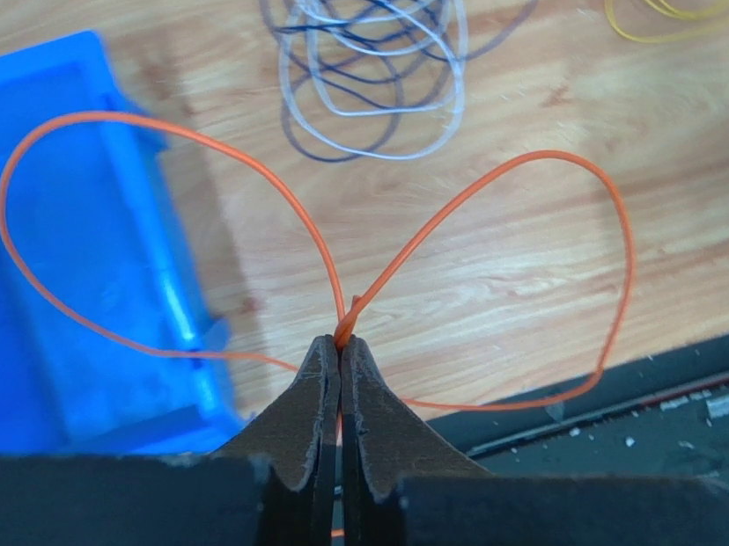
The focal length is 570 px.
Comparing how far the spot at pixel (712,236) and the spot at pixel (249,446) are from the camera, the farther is the spot at pixel (712,236).
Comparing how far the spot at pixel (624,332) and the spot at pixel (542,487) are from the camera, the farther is the spot at pixel (624,332).
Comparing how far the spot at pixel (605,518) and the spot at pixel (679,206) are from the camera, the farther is the spot at pixel (679,206).
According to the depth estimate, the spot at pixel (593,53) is 41.6 centimetres from the camera.
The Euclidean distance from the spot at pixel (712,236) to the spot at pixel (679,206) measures 3.5 centimetres.
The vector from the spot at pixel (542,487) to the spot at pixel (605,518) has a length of 0.3 centimetres.
